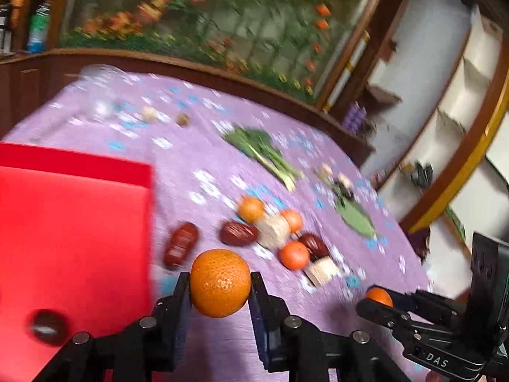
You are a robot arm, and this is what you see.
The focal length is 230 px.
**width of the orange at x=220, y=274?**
Probably around 2.9 centimeters.

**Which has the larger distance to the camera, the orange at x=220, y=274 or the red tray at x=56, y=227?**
The red tray is the farther one.

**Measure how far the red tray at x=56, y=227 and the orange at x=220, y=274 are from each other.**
Just about 16.6 centimeters.

